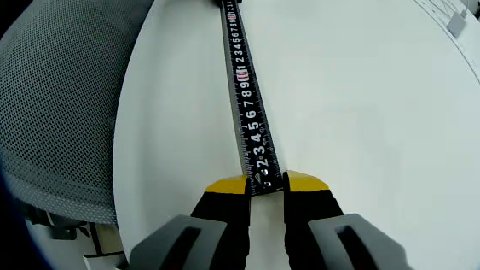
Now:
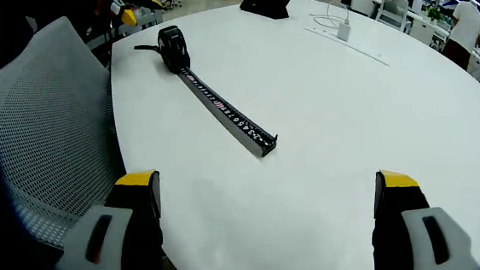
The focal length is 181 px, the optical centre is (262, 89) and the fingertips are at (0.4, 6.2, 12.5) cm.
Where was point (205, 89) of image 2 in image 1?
[241, 40]
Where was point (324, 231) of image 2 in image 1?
out of view
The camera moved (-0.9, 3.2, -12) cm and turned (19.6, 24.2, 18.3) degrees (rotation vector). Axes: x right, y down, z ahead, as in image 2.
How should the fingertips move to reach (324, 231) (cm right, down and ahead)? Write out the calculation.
Same point in image 1: out of view, so can't triangulate
Estimated depth ≈ 13.2 cm
Right of the camera ≈ 6.2 cm
Down from the camera ≈ 14.2 cm
From the fingertips = (right, down, depth) - fingertips = (6.2, 14.2, 13.2) - (0.4, 6.2, 12.5) = (5.8, 8.0, 0.7) cm
Between the fingers? no
